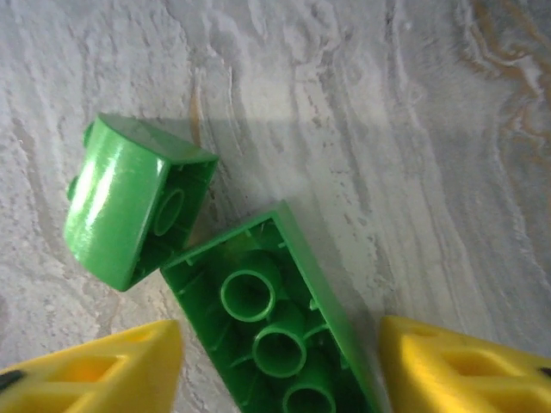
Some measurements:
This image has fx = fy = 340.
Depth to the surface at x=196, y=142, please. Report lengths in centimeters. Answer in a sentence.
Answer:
The z-distance from the camera to the surface at x=196, y=142 is 9.7 centimeters.
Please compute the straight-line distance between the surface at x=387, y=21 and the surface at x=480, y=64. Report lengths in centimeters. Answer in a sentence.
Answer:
Measured point to point, the surface at x=387, y=21 and the surface at x=480, y=64 are 2.5 centimeters apart.
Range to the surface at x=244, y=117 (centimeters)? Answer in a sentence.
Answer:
The z-distance from the camera to the surface at x=244, y=117 is 9.3 centimeters.
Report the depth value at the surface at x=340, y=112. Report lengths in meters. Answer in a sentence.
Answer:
From where the picture was taken, the surface at x=340, y=112 is about 0.090 meters away.
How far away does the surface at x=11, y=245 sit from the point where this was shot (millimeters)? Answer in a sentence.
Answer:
The distance from the camera to the surface at x=11, y=245 is 111 millimeters.
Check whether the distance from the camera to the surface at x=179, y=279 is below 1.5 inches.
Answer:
No
